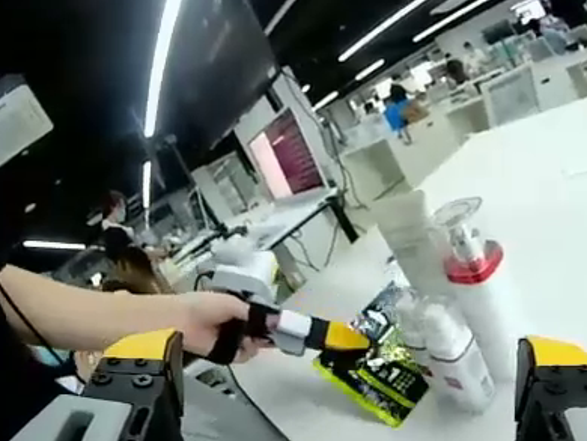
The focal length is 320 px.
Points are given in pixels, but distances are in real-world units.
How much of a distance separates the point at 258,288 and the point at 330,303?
0.843 feet

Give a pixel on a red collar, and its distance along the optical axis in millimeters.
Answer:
[474,268], 185 millimeters

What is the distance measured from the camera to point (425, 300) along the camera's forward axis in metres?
0.205

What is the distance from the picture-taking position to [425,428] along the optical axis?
217mm

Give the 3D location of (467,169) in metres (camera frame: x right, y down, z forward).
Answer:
(0.484, -0.138, 0.783)

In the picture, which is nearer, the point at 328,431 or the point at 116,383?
the point at 116,383

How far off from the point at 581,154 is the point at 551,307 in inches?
16.57

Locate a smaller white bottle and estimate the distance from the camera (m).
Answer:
(447, 349), 0.182 m

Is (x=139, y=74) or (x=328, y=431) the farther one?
(x=139, y=74)

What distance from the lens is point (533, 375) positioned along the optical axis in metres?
0.063

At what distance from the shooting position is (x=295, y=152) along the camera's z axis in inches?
32.81

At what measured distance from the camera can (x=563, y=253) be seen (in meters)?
0.277

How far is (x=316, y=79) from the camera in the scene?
5.201m

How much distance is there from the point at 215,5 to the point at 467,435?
35.84 inches

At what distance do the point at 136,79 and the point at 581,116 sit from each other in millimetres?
3709

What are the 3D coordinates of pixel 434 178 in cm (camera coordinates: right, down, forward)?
(42.4, -12.4, 88.4)

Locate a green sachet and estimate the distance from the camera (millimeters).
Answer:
(383, 378), 281 millimeters

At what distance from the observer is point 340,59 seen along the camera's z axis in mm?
5018

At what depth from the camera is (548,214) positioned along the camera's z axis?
0.362 meters
